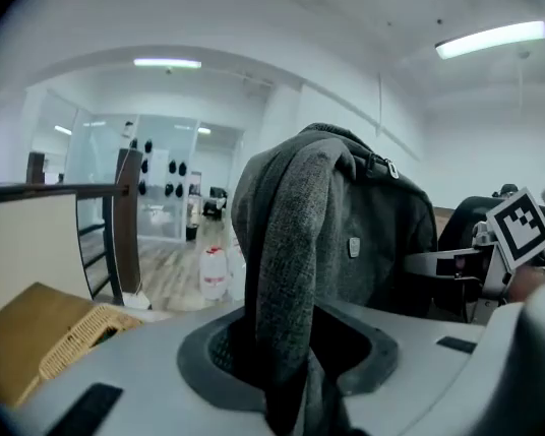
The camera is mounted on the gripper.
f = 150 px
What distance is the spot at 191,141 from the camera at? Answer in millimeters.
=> It's about 2616 millimeters away.
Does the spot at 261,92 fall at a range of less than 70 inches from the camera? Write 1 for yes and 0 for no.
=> 0
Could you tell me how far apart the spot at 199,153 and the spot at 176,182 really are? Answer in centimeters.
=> It's about 371 centimeters.
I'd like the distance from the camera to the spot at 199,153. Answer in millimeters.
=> I'd say 5662 millimeters.
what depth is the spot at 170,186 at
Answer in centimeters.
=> 263 centimeters from the camera.
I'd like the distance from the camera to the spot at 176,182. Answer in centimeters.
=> I'd say 266 centimeters.
